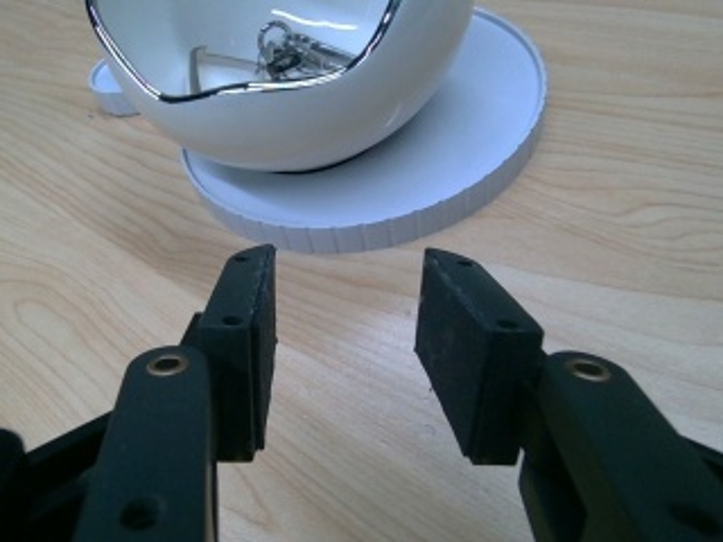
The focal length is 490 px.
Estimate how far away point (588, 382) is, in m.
0.066
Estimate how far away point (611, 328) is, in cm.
15.1
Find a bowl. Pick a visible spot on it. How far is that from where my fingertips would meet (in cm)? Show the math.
Where the fingertips would meet: at (347, 299), depth ~ 11.2 cm
Bowl: at (279, 84), depth ~ 14.2 cm
Ahead = object depth - fingertip depth = 14.2 - 11.2 = 3.0 cm
Right of the fingertips ~ -1.7 cm
Down from the fingertips ~ -6.1 cm
Distance = sqrt(ahead**2 + right**2 + down**2) = sqrt(3.0**2 + (-1.7)**2 + (-6.1)**2) = 7.0 cm
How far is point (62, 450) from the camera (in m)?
0.065
